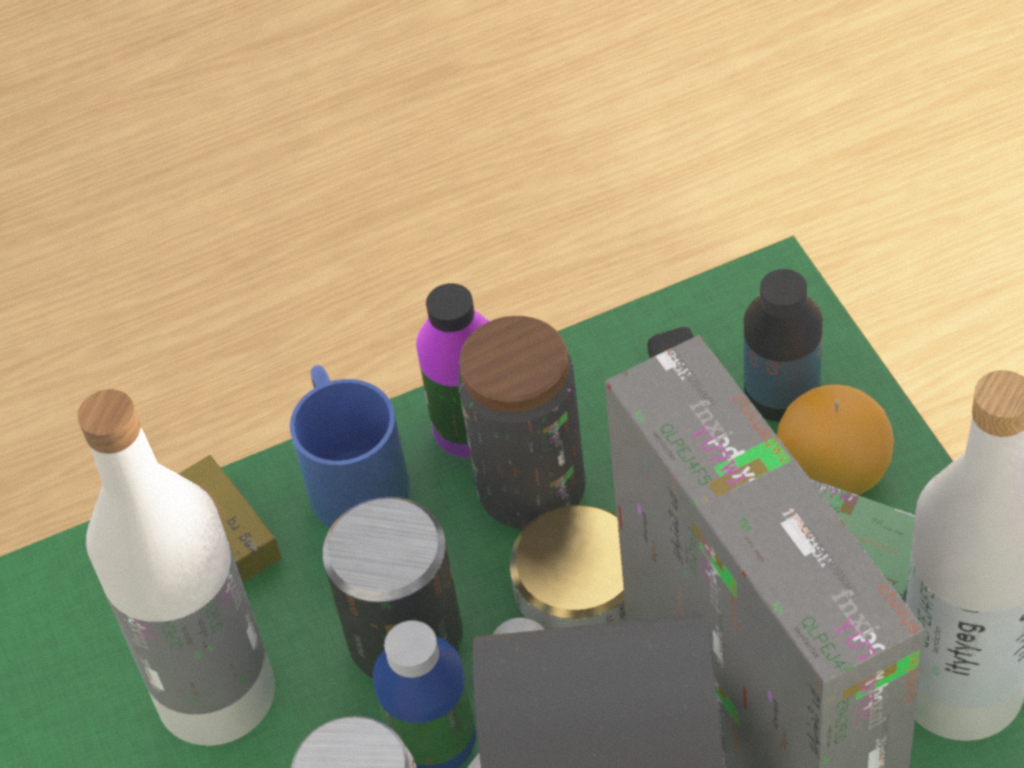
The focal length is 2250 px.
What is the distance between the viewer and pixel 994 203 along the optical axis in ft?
7.930

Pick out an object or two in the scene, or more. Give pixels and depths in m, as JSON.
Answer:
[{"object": "bottle", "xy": [974, 573], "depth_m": 1.207}, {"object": "mug", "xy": [347, 434], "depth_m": 1.503}]

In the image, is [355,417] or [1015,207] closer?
[355,417]

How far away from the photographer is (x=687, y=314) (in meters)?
1.569

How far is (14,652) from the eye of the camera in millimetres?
1451

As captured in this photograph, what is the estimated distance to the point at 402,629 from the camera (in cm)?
130.2

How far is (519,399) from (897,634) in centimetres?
34.7

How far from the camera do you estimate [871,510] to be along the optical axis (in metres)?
1.368

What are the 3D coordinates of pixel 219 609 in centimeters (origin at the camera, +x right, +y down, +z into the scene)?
(-16.9, 13.0, 129.7)

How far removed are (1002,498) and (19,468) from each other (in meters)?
1.371

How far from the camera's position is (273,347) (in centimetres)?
238.5

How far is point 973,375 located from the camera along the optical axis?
2.284 m

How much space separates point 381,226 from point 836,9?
600 mm

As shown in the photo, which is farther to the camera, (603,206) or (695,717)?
(603,206)

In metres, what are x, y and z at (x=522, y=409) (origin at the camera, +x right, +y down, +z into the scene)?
(0.006, 0.015, 1.365)

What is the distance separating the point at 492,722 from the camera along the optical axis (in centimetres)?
99.4

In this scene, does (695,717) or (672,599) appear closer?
(695,717)

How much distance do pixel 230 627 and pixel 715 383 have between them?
335 mm
